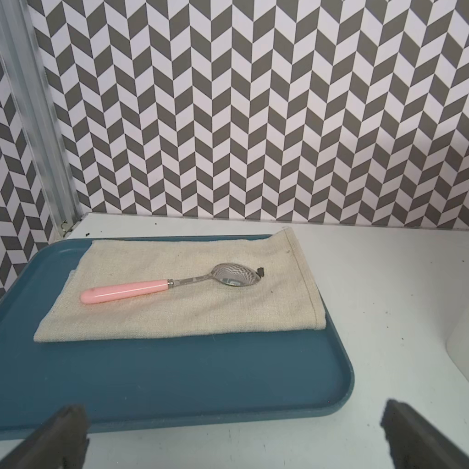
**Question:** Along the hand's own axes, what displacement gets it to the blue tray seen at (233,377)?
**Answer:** 1.1 cm right, 12.3 cm down, 11.2 cm forward.

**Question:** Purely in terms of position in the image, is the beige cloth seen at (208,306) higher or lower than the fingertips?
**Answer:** Higher.

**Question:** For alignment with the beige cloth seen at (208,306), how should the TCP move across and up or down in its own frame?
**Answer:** 1.0 cm left, 10.4 cm down.

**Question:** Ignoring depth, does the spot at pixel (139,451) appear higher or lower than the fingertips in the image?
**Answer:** Lower.

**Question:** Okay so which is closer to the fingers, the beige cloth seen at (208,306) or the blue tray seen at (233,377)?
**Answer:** The blue tray.

